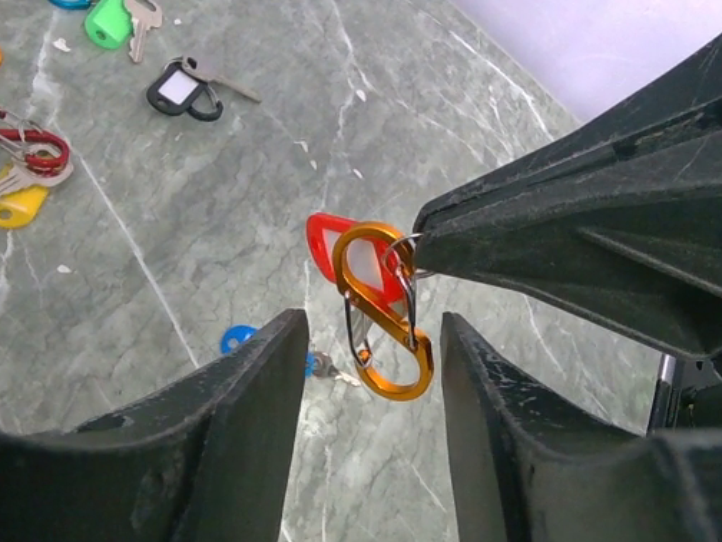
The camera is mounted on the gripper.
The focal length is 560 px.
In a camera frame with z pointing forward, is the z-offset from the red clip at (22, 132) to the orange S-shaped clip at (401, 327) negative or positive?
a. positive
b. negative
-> b
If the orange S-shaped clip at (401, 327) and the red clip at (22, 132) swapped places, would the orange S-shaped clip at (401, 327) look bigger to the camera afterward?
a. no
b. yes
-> a
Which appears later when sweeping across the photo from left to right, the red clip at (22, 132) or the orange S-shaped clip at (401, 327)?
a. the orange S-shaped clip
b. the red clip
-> a
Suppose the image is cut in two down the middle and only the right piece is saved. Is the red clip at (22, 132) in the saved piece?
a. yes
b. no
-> b
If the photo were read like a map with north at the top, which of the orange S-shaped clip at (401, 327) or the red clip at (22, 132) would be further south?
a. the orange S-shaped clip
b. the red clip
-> a
